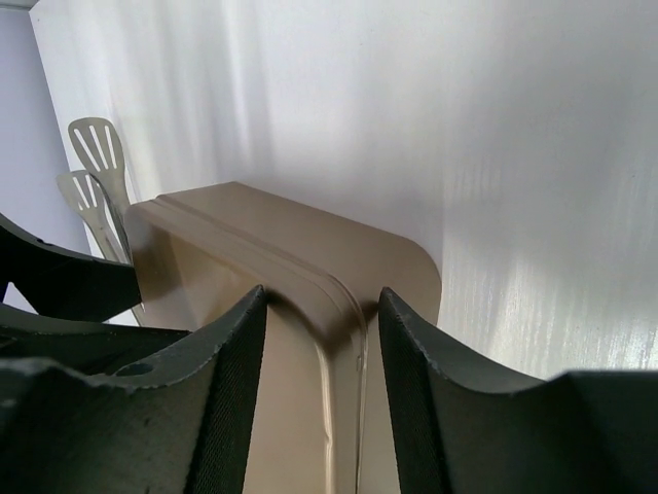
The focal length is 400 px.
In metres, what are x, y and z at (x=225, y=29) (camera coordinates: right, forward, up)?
(-0.063, 0.240, 0.130)

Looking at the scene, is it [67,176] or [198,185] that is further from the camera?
[67,176]

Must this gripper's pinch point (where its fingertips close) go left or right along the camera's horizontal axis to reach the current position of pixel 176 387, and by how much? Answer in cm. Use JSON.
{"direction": "left", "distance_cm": 2.1}

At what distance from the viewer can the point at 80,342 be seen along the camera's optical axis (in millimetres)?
174

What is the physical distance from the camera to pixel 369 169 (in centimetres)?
19.1

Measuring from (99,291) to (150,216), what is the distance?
0.08m

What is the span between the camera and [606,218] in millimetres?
128

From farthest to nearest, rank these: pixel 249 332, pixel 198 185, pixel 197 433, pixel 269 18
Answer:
pixel 198 185 > pixel 269 18 > pixel 249 332 > pixel 197 433

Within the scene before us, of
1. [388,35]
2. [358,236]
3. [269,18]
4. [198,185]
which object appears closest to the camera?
[388,35]

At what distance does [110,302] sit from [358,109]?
20.6 centimetres

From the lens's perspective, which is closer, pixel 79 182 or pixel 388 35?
pixel 388 35

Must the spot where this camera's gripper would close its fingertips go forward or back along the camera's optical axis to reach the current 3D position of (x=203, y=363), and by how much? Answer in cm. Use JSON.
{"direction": "back", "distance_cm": 7.2}

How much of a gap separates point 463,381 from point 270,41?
0.680 ft

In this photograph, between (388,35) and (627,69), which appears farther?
(388,35)

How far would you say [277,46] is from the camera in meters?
0.21

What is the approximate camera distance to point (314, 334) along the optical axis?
0.13 metres

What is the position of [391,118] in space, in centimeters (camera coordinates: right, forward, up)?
(2.6, 17.5, 5.6)

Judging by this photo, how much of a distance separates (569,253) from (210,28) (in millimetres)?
239

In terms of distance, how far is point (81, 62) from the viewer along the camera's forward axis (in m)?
0.43

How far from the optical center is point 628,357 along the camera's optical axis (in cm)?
13.4

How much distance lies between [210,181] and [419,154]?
0.18 metres

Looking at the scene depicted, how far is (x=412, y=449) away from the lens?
0.09 m

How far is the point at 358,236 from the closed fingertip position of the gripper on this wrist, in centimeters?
4.8

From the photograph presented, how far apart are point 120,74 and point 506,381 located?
0.41 meters

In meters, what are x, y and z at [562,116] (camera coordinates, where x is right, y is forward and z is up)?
(0.075, 0.129, 0.042)

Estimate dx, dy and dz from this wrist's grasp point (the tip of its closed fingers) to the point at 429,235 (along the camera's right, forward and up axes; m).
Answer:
(0.046, 0.028, 0.023)

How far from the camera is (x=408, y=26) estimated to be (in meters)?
0.16
